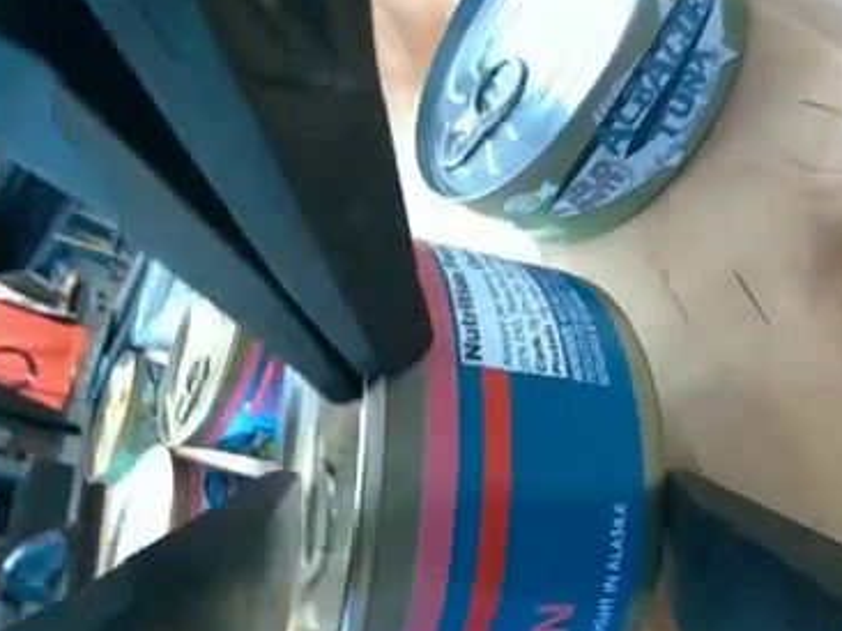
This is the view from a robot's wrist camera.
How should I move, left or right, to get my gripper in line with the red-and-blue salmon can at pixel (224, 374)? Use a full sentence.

To grasp the red-and-blue salmon can at pixel (224, 374), the jaws have to slide left.

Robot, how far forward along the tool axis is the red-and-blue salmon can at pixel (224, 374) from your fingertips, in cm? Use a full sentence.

Along where the gripper points, the separation between its tips and the red-and-blue salmon can at pixel (224, 374) is 15.9 cm.

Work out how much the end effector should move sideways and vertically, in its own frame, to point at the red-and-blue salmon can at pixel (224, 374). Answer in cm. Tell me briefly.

The gripper should go 8.1 cm left and 3.6 cm down.

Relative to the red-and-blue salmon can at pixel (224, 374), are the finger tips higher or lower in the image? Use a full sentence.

In the image, the finger tips appear lower than the red-and-blue salmon can at pixel (224, 374).

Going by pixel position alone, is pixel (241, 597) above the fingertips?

No.

